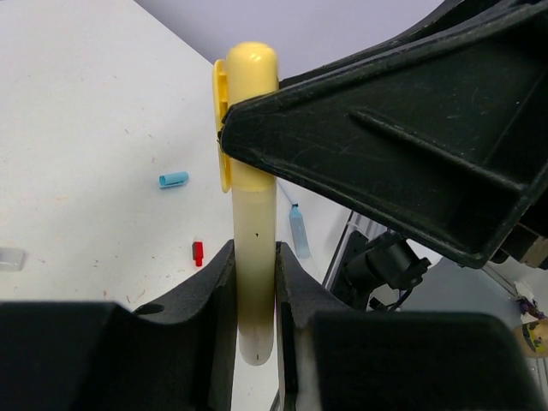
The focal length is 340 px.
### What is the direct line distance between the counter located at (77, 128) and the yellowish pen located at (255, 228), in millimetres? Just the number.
482

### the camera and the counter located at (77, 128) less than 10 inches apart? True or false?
false

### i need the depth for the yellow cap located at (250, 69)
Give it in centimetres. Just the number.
9.2

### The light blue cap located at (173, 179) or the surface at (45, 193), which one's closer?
surface at (45, 193)

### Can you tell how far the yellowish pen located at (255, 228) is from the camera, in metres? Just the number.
0.112

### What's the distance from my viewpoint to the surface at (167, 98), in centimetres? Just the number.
60.5

